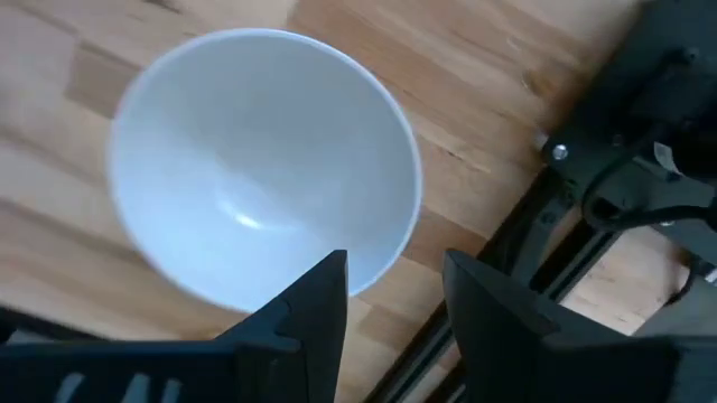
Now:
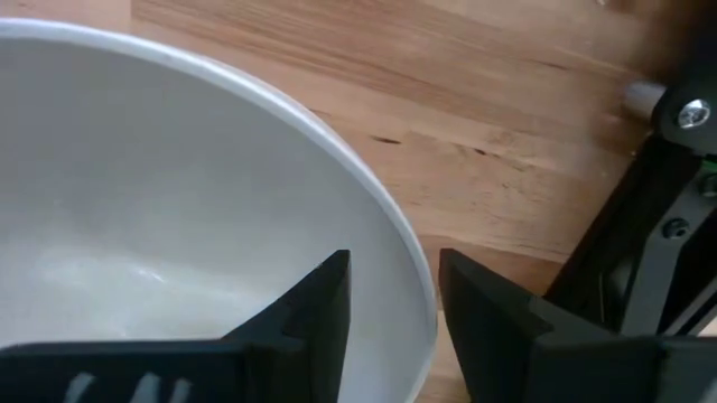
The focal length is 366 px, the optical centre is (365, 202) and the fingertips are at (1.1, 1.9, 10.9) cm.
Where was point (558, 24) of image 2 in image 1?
[504, 92]
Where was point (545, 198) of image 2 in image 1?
[482, 192]
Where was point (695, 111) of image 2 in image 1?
[560, 150]
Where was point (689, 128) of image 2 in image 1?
[558, 159]
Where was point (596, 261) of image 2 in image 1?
[506, 237]
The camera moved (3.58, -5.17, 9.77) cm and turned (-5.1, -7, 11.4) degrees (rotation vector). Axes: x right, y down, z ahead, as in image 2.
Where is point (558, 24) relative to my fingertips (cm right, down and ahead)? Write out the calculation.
Match in image 1: (504, 92)
Lens distortion: small
With the camera's turn undone = (504, 92) rotated by (5.1, 7, -11.4) degrees = (533, 16)
Shift in x = 533 - 558 = -25 px
Pixels from centre = 533 - 365 = 168 px
Depth = (focal length * move right - pixels from centre * move ahead) / shift = (366 * 3.58 - 168 * 9.77) / (-25) = (1310.28 - 1641.36) / (-25) = -331.08 / (-25) = 13.2 cm
Right of the camera = (x - centre x) * depth / focal length = (558 - 365) * 13.2 / 366 = 7.0 cm
Down from the camera = (y - centre y) * depth / focal length = (24 - 202) * 13.2 / 366 = -6.4 cm
From the fingertips = (right, down, depth) - fingertips = (7.0, -6.4, 13.2) - (1.1, 1.9, 10.9) = (5.9, -8.3, 2.3) cm
Between the fingers? no
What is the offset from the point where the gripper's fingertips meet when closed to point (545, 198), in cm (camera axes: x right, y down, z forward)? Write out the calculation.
Match in image 1: (482, 192)
Lens distortion: small
With the camera's turn undone = (482, 192) rotated by (5.1, 7, -11.4) degrees = (527, 129)
Shift in y = 129 - 198 = -69 px
Pixels from centre = 129 - 202 = -73 px
Depth = (focal length * move down - pixels from centre * move ahead) / shift = (366 * (-5.17) - (-73) * 9.77) / (-69) = (-1892.22 - (-713.21)) / (-69) = -1179.01 / (-69) = 17.1 cm
Right of the camera = (x - centre x) * depth / focal length = (545 - 365) * 17.1 / 366 = 8.4 cm
Down from the camera = (y - centre y) * depth / focal length = (198 - 202) * 17.1 / 366 = -0.2 cm
From the fingertips = (right, down, depth) - fingertips = (8.4, -0.2, 17.1) - (1.1, 1.9, 10.9) = (7.3, -2.1, 6.2) cm
Between the fingers? no
